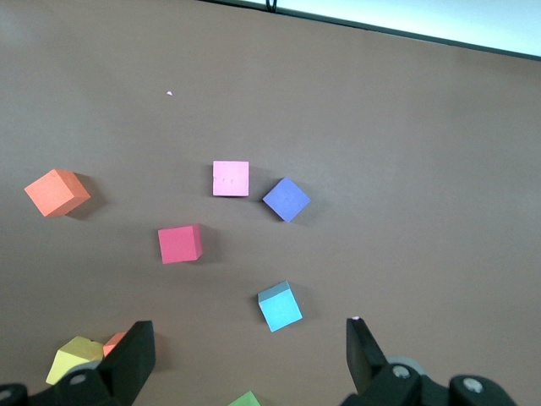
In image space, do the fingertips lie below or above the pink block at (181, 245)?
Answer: Below.
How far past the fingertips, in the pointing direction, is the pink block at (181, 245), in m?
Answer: 0.393 meters.
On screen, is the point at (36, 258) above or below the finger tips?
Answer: Above.
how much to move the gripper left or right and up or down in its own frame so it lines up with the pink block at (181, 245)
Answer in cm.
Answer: 14.1 centimeters to the left; 5.7 centimeters down.
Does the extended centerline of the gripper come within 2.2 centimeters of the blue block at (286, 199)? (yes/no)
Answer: No.
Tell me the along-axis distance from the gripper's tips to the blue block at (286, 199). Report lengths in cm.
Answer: 41.1 centimeters.
